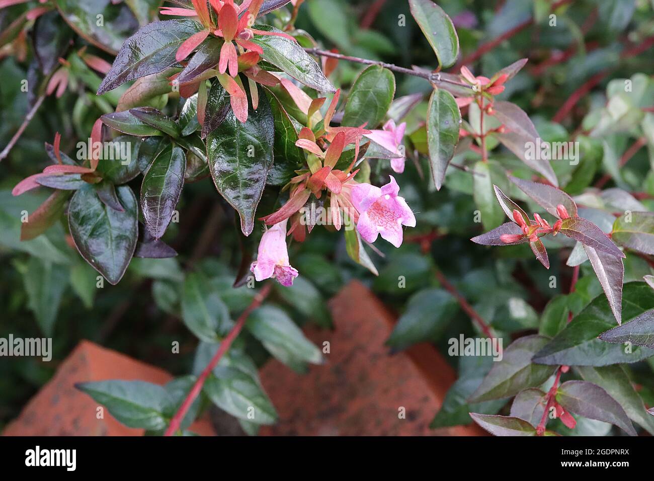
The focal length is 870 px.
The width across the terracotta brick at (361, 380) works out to 10.2 centimeters.
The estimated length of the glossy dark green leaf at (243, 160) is 4.6 centimeters.
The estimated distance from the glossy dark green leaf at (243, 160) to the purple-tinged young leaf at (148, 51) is 4.5 centimeters.
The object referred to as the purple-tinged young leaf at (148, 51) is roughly 3.7 centimeters long.
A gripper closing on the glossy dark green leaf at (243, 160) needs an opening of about 2.1 centimeters.
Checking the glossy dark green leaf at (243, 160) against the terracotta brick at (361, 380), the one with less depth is the glossy dark green leaf.
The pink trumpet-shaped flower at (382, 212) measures 2.3 centimeters across.
